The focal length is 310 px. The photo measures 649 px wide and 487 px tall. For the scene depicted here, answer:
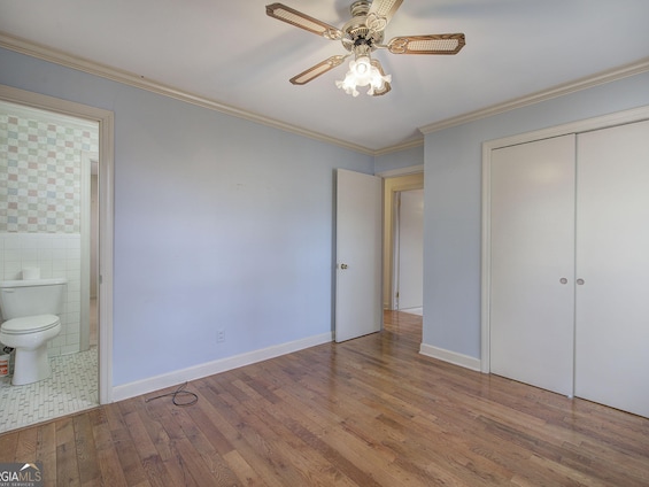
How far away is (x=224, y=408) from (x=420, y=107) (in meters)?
2.93

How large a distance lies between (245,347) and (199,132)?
6.59 ft

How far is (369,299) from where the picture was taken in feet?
13.3

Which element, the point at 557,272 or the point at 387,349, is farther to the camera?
the point at 387,349

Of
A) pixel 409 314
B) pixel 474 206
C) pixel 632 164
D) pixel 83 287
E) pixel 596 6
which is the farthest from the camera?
pixel 409 314

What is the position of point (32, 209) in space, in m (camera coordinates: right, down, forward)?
(-2.86, -0.33, 3.22)

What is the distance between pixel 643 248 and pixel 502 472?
5.83 feet

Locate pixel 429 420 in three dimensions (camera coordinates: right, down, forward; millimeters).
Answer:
(708, 1196, 2095)

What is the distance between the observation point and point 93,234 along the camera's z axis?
13.4ft

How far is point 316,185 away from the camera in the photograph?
3638 mm

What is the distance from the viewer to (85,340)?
3444 millimetres

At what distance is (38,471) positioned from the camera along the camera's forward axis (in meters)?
1.67

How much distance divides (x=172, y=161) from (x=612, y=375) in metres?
3.72

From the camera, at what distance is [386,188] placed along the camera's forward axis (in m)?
5.56

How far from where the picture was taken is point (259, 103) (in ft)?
9.34

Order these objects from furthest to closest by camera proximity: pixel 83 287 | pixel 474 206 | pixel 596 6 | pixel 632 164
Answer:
1. pixel 83 287
2. pixel 474 206
3. pixel 632 164
4. pixel 596 6

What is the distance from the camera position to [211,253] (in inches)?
112

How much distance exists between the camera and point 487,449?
5.91ft

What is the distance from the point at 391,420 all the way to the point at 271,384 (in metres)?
1.06

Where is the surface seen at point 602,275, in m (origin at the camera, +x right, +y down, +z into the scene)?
(2.05, 0.23, 2.24)

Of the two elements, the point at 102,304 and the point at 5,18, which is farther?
the point at 102,304

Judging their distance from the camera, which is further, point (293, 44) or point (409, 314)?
point (409, 314)

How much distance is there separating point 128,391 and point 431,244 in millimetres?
2937
